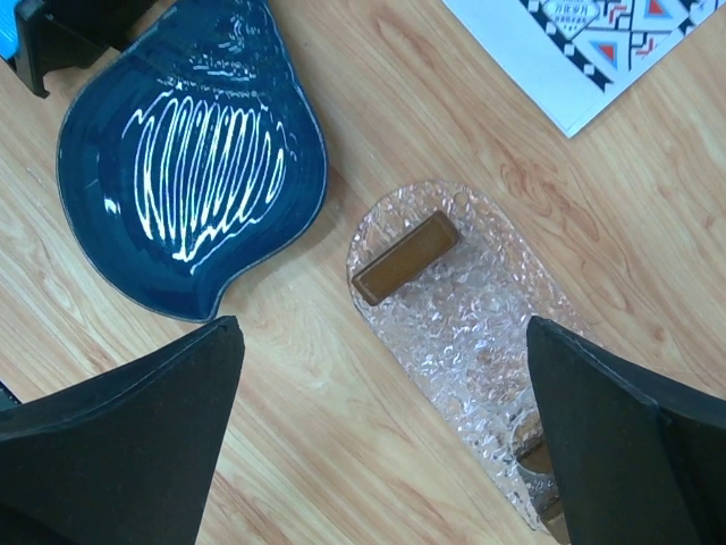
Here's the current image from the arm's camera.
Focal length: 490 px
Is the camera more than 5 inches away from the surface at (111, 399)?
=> no
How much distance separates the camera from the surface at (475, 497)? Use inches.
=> Approximately 13.6 inches.
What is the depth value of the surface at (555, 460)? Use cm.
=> About 12.1 centimeters.
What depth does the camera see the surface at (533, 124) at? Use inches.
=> 12.4 inches from the camera.
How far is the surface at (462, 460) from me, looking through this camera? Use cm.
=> The depth is 34.3 centimeters.
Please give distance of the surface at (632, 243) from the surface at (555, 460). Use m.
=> About 0.249 meters.
